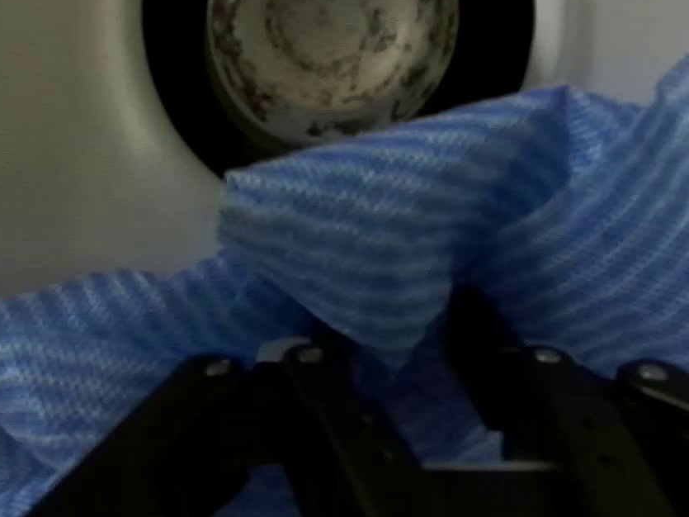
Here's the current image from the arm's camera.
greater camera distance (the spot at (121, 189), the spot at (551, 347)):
spot at (121, 189)
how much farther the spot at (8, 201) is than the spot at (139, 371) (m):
0.025
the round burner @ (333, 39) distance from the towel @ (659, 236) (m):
0.085
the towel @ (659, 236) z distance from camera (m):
0.137
